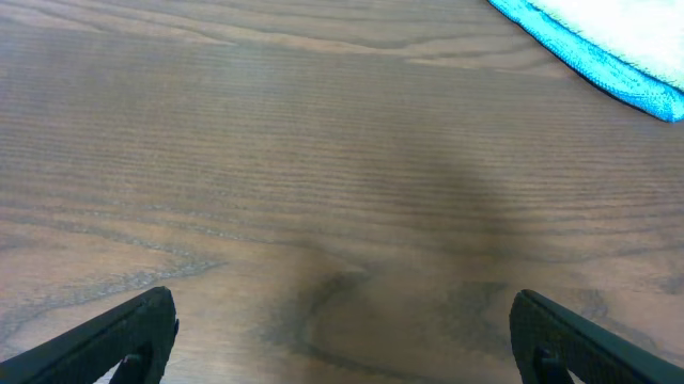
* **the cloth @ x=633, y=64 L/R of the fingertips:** Right
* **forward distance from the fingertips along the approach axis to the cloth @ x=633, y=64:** 23 cm
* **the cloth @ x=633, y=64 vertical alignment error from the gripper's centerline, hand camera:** Up: 5 cm
